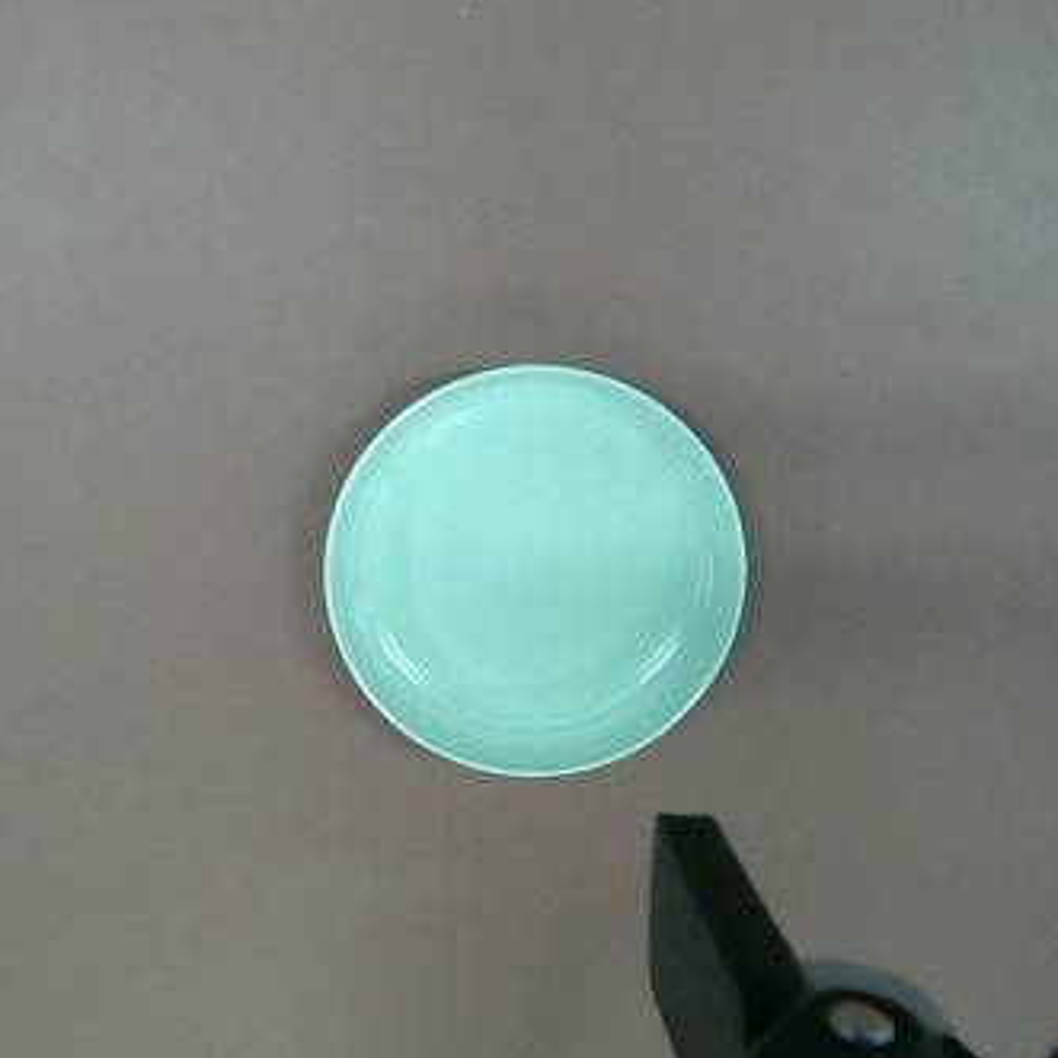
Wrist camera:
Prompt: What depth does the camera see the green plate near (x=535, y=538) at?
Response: 24.0 in

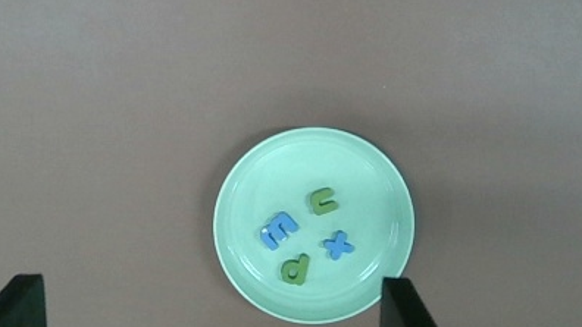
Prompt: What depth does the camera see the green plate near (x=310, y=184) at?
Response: 23.1 in

